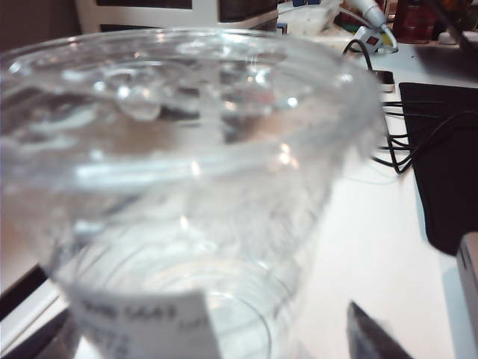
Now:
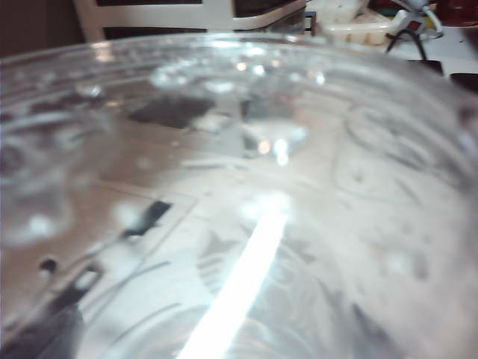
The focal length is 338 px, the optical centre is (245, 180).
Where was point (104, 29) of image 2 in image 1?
[101, 25]
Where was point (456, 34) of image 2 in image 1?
[409, 50]
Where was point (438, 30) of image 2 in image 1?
[394, 46]
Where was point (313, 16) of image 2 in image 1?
[284, 28]
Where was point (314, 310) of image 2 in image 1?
[279, 250]
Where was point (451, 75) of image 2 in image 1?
[399, 84]
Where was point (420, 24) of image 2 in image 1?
[378, 39]
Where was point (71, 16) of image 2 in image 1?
[71, 13]
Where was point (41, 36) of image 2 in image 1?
[44, 28]
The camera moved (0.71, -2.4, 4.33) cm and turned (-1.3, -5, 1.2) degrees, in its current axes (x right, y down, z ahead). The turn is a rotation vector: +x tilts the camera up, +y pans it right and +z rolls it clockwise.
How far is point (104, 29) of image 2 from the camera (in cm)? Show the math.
Match in image 1: (101, 25)
Lens distortion: small
Without the rotation = (101, 25) rotated by (1.3, 5, -1.2) degrees = (130, 24)
Shift in x = 130 - 104 = 26 px
Pixels from centre = 130 - 245 = -115 px
Depth = (focal length * move right - pixels from centre * move ahead) / shift = (338 * 0.71 - (-115) * 4.33) / 26 = (239.98 - (-497.95)) / 26 = 737.93 / 26 = 28.4 cm
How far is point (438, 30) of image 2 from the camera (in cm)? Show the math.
Match in image 1: (394, 46)
Lens distortion: small
Without the rotation = (394, 46) rotated by (1.3, 5, -1.2) degrees = (429, 27)
Shift in x = 429 - 438 = -9 px, too small to triangulate
Depth by eye ≈ 61.6 cm
